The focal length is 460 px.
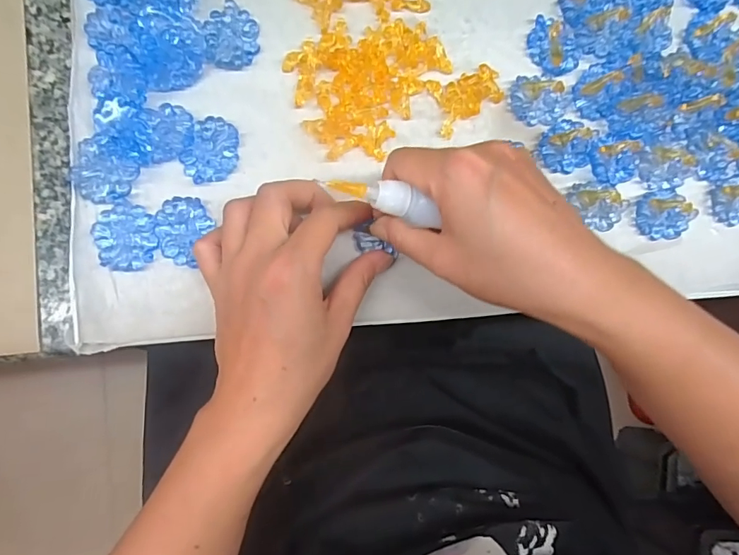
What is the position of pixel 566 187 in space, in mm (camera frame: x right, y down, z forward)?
(120, -55, 279)

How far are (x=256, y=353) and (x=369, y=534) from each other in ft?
0.454

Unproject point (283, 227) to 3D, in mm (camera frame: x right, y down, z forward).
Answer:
(-42, -25, 226)

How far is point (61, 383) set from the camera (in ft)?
3.359

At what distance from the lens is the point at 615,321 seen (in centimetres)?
17.7

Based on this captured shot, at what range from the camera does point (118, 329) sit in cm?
24.3

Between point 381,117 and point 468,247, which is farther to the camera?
point 381,117

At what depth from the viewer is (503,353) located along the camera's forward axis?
1.273 ft

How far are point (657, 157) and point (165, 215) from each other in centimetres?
29.1

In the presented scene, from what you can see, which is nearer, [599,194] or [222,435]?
[222,435]

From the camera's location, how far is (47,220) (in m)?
0.243

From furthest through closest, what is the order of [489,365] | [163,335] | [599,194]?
[489,365] → [599,194] → [163,335]

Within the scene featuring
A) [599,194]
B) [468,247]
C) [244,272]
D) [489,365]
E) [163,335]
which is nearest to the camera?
[468,247]

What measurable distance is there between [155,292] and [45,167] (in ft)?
0.284

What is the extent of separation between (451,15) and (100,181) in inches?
8.81

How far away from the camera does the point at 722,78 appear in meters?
0.282

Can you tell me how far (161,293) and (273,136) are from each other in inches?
4.22

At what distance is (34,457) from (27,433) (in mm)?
62

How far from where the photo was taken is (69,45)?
25.2 cm

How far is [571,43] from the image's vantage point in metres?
0.285

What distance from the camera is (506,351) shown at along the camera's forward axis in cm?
38.8

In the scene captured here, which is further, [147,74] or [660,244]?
[660,244]

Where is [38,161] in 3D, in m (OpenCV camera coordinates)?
(-0.175, -0.061, 0.245)
